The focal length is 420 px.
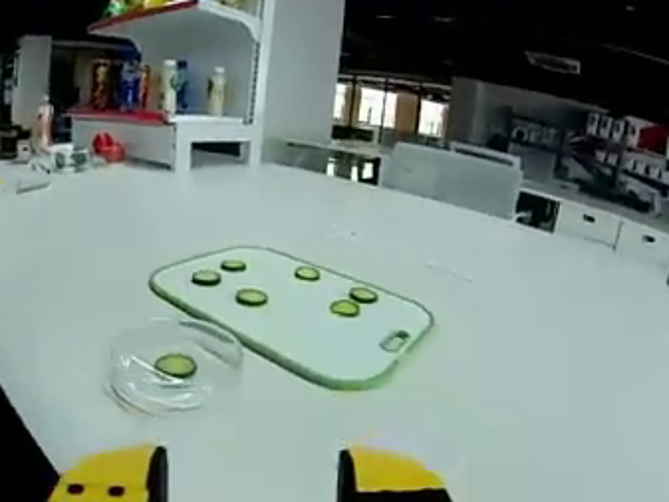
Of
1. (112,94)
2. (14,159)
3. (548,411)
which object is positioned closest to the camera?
(548,411)

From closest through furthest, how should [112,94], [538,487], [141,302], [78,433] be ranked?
[78,433] → [538,487] → [141,302] → [112,94]

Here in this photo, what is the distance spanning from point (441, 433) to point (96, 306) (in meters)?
0.339

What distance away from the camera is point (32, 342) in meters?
0.285

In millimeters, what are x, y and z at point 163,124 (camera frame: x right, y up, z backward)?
(-491, 378, -1115)

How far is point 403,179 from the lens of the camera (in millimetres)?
1382

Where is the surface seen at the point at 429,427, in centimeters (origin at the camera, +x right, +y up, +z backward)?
(7.6, -13.1, -29.1)

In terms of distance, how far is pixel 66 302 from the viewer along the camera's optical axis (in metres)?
0.360

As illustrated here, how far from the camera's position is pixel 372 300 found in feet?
1.563

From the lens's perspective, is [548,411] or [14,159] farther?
[14,159]

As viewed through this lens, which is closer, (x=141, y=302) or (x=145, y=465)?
(x=145, y=465)

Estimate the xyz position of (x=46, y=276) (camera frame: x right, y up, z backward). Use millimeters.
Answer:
(-329, -31, -399)

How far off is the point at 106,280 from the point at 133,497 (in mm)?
418

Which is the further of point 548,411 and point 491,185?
point 491,185

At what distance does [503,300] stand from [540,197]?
7.500 feet

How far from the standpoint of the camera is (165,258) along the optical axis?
513mm

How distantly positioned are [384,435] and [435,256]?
1.499ft

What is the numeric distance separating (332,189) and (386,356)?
2.784ft

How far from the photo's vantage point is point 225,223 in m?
0.703

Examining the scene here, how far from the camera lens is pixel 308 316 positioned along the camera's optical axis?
0.420 metres

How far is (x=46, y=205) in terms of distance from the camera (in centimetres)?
66.6

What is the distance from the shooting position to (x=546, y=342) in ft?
1.470

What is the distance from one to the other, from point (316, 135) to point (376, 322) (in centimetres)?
339.2
